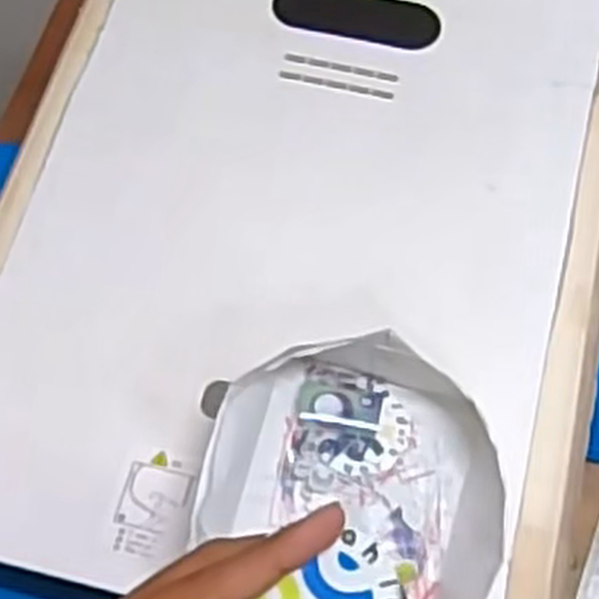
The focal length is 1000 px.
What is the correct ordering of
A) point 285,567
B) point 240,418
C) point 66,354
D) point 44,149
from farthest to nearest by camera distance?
point 44,149, point 66,354, point 240,418, point 285,567

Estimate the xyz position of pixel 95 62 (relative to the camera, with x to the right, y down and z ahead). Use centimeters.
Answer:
(-14.6, -17.1, 71.3)

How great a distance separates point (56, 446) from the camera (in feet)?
1.978

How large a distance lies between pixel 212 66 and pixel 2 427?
0.944 ft

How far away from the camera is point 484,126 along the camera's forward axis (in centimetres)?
67.6

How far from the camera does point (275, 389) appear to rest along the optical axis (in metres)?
0.596

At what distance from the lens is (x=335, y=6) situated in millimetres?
724

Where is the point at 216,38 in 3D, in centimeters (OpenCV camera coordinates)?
(-6.0, -18.9, 71.8)

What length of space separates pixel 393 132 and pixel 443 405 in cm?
20.0

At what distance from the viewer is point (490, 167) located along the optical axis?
2.183ft

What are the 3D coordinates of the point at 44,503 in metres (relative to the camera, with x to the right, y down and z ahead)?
(-0.149, 0.119, 0.593)

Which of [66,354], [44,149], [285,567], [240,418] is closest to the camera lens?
[285,567]

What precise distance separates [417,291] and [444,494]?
0.130 metres

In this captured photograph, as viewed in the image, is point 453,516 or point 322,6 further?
point 322,6

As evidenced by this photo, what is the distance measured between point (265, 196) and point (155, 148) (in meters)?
0.085

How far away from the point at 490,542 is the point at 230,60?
37.9 centimetres

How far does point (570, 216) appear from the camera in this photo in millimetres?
652

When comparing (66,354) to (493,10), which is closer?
(66,354)

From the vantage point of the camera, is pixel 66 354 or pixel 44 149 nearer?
pixel 66 354

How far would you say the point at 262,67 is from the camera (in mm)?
706

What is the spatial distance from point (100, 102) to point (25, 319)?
0.551 ft

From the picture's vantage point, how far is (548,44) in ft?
2.288

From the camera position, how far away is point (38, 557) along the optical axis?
0.584m
